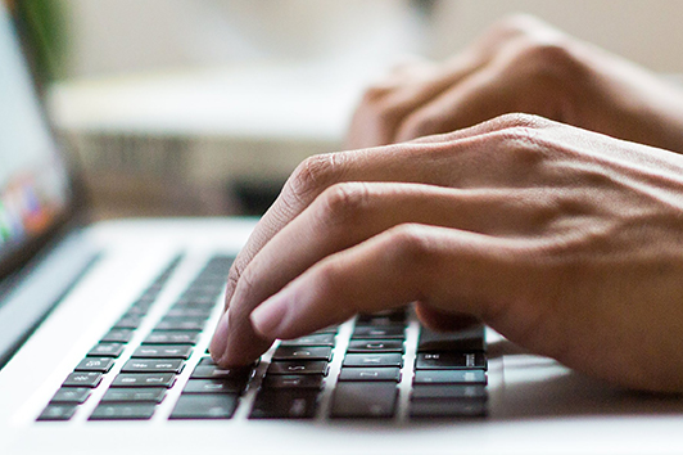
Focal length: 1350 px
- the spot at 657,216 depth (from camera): 35.3cm
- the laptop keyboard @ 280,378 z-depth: 34.4cm
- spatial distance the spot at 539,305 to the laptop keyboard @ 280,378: 6.8cm
